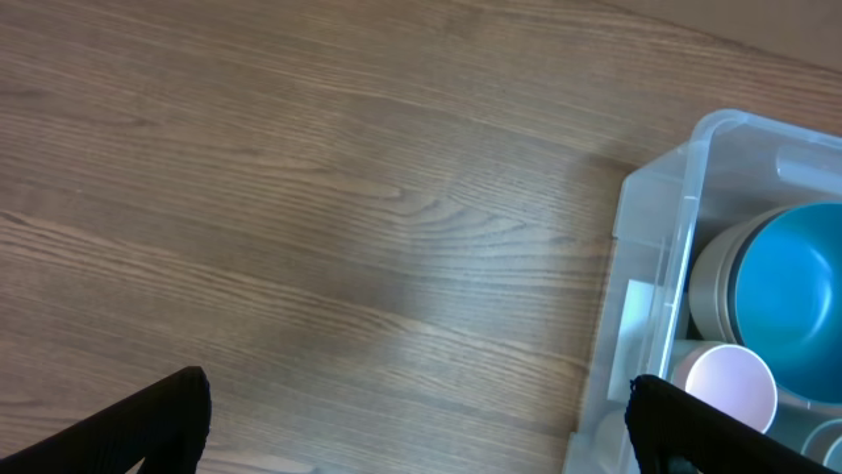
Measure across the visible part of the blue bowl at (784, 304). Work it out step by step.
Real span ≈ 15.8 cm
Opposite edges: (785, 212), (785, 389)
Span in pixels = 389 - 212 = 177 px
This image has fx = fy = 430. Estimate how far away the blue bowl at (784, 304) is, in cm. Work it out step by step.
Distance from the camera = focal length · real span / span in pixels = 430 · 15.8 / 177 = 38.4 cm
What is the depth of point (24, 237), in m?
0.409
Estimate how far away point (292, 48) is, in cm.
43.6
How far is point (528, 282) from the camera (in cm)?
43.8
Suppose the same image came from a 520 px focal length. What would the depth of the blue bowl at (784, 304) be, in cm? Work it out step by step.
Distance from the camera = focal length · real span / span in pixels = 520 · 15.8 / 177 = 46.4 cm
